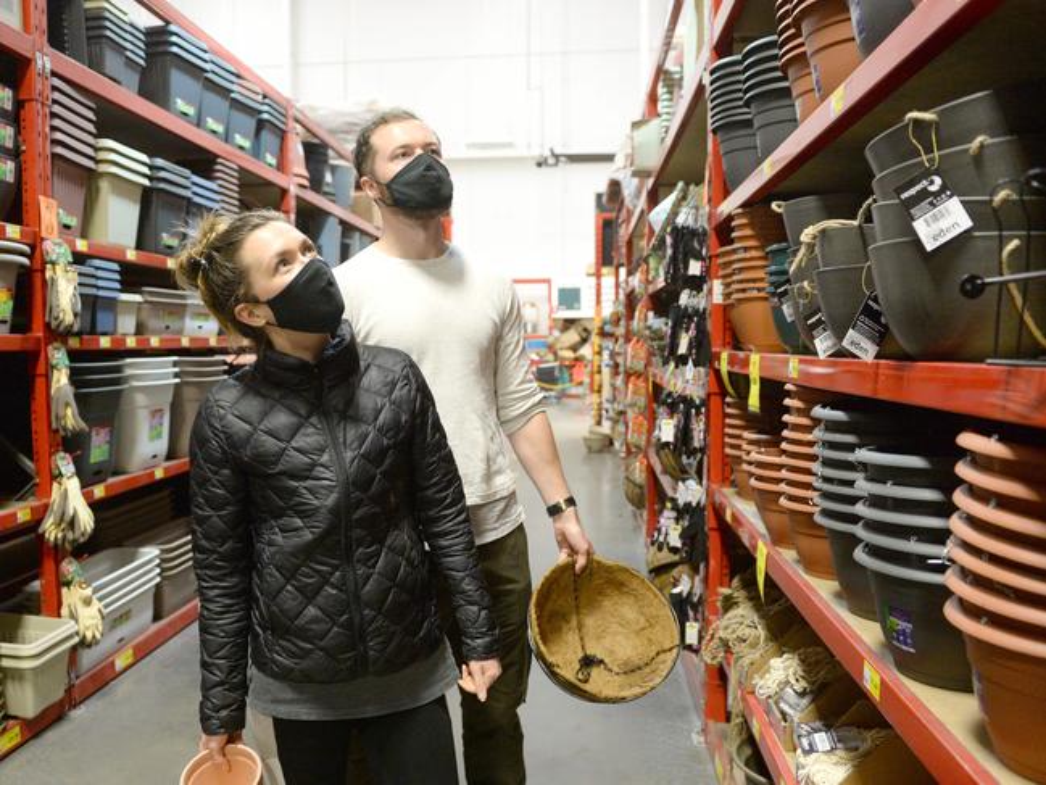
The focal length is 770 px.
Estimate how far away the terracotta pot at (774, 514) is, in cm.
169.3
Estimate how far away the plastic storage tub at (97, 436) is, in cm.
293.9
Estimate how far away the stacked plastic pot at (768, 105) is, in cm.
168.5
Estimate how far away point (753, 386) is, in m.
1.778
